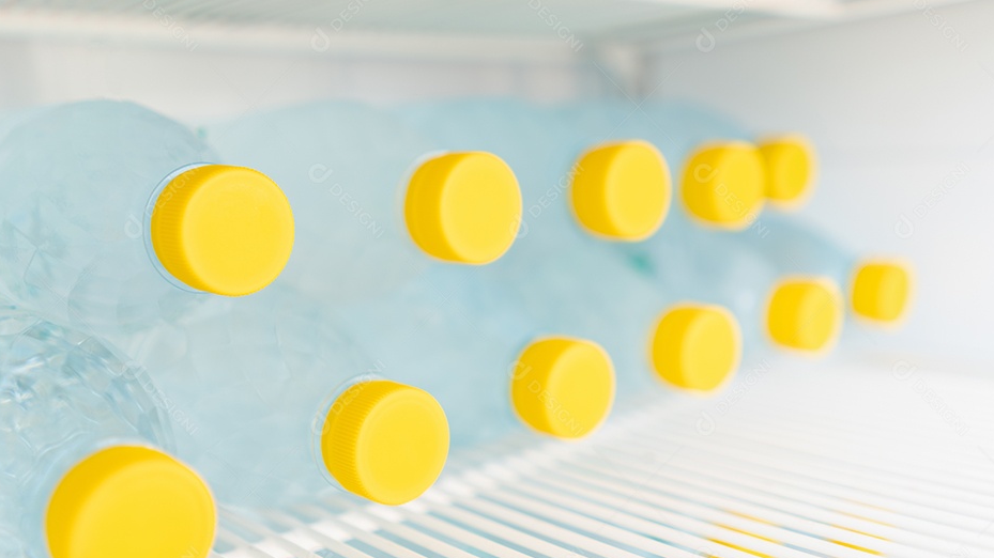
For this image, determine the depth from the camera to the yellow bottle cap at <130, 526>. 20.7 centimeters.
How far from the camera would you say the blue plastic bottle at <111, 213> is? The depth is 25.9 centimeters.
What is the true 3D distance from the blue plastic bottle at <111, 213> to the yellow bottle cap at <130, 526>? roughly 8.0 centimeters
